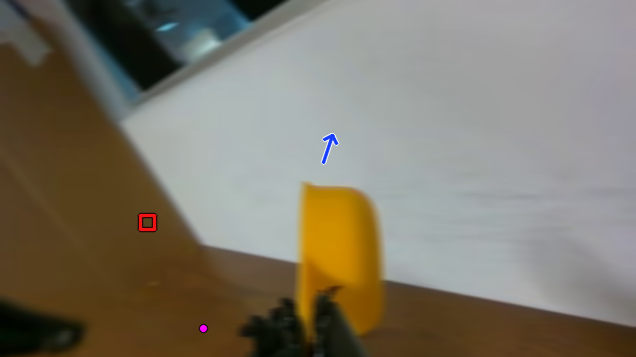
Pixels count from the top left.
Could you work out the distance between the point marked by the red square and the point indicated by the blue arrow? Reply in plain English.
Going straight from the point marked by the red square to the point indicated by the blue arrow covers 62.5cm.
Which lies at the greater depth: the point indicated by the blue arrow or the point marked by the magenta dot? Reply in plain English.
Out of the point indicated by the blue arrow and the point marked by the magenta dot, the one further from the camera is the point marked by the magenta dot.
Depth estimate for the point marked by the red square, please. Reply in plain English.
From the lens, the point marked by the red square is about 92.0cm away.
